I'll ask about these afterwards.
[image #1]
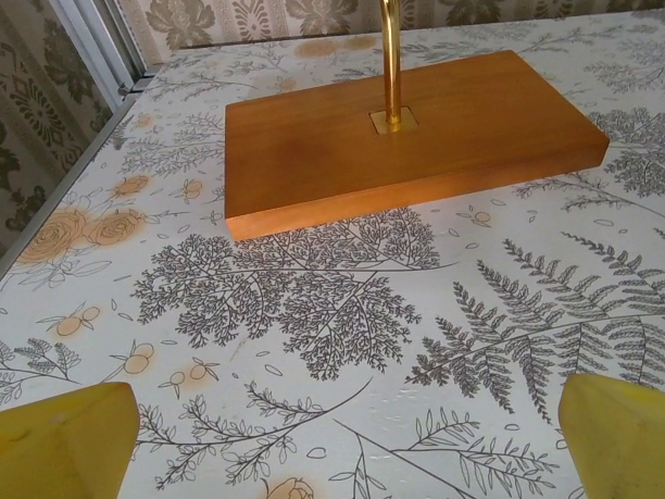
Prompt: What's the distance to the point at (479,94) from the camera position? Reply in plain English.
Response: From the look of it, the point at (479,94) is 26.7 cm from the camera.

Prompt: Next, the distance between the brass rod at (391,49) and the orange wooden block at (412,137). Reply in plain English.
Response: The brass rod at (391,49) and the orange wooden block at (412,137) sit about 5.0 cm from each other.

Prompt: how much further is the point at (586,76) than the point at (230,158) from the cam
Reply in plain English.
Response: The point at (586,76) sits deeper in the scene than the point at (230,158), by 4.5 cm.

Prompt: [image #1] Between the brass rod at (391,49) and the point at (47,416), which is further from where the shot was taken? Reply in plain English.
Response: Comparing the point at (47,416) with the brass rod at (391,49), the object at greater depth is the brass rod at (391,49).

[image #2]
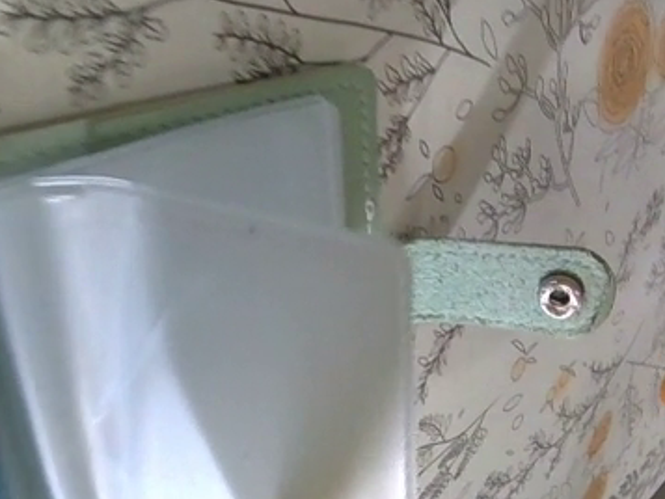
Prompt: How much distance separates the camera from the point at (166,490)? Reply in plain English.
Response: The range from the camera to the point at (166,490) is 11.6 cm.

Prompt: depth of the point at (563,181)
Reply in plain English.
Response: Measured from the camera, the point at (563,181) is 22.1 cm away.

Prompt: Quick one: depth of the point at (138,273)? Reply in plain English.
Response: Relative to the camera, the point at (138,273) sits at a depth of 10.9 cm.

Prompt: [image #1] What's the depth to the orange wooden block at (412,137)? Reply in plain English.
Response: The range from the camera to the orange wooden block at (412,137) is 24.7 cm.

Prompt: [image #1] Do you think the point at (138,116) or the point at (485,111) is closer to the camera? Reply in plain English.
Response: Looking at the point at (138,116) and the point at (485,111), what sits nearer the lens is the point at (485,111).

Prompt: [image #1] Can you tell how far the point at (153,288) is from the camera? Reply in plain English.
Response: The depth of the point at (153,288) is 21.8 cm.

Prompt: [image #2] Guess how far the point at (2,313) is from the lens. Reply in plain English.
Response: Along the camera's viewing axis, the point at (2,313) is 9.6 cm out.

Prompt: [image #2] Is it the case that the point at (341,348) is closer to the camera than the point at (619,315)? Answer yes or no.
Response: Yes.

